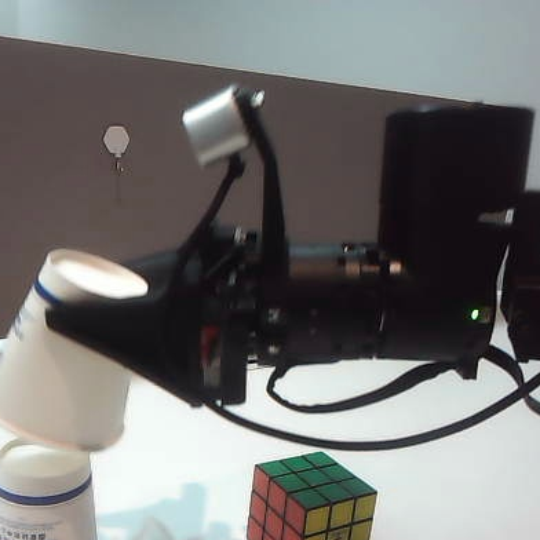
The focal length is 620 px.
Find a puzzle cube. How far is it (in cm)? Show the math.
Location: (309, 524)
Edge pixels: (250, 513), (370, 527)
Span in pixels = √((370 - 250)² + (527 - 513)²) = 121 px
Physical span ≈ 7.6 cm
Distance from the camera = focal length × physical span / span in pixels = 620 × 7.6 / 121 = 38.9 cm
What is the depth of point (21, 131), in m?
0.66
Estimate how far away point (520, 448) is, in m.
0.60
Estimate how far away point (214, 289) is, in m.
0.28
